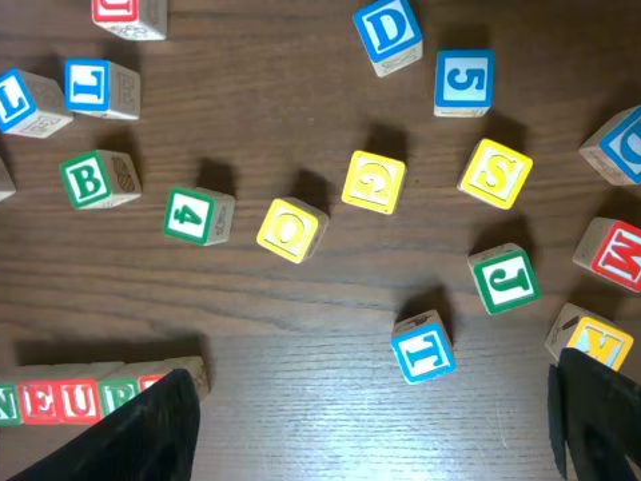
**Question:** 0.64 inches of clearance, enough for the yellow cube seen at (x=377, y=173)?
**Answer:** no

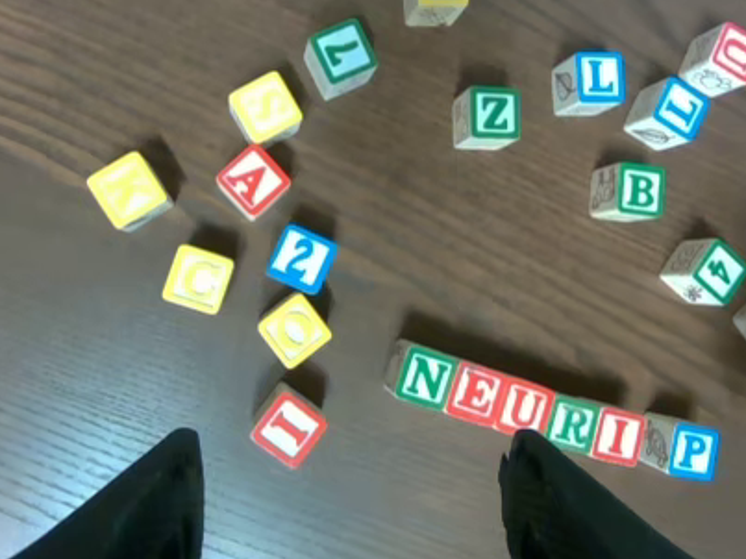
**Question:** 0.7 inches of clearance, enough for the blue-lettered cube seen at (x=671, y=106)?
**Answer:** no

